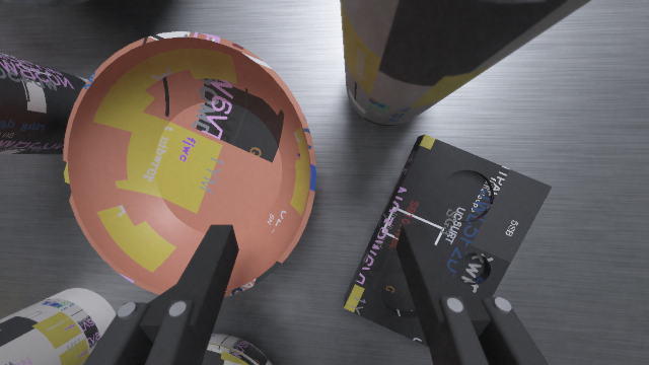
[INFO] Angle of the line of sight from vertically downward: 8°
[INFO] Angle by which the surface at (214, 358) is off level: 0°
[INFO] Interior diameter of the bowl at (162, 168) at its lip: 14 centimeters
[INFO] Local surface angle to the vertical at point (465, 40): 0°
